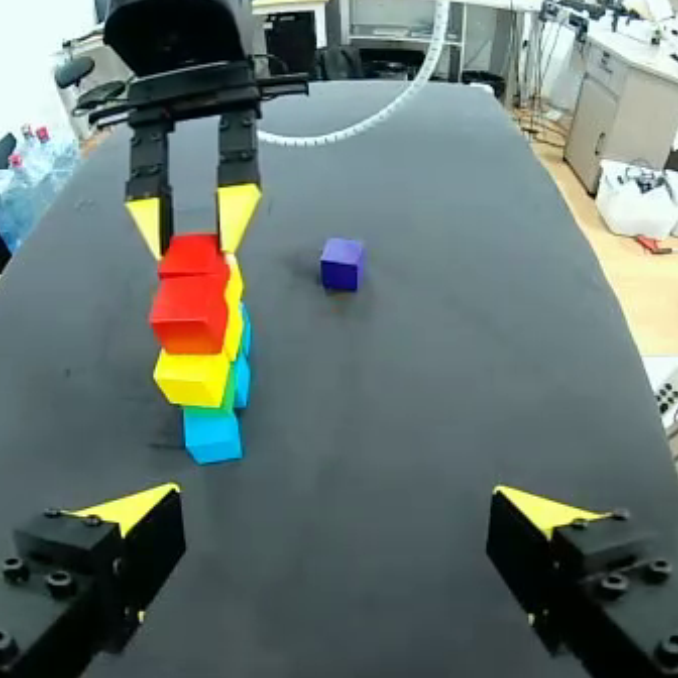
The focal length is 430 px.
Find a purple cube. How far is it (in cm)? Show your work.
Location: (344, 253)
Edges: (340, 290), (344, 238)
Size in pixels = √((344 - 340)² + (290 - 238)²) = 52 px
Physical size ≈ 4.4 cm
Distance = focal length · physical size / size in pixels = 430 · 4.4 / 52 = 36.4 cm
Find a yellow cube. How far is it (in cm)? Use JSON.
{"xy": [190, 380], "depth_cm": 20.6}
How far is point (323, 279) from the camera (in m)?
0.354
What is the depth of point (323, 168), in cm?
48.1
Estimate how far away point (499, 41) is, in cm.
212.5
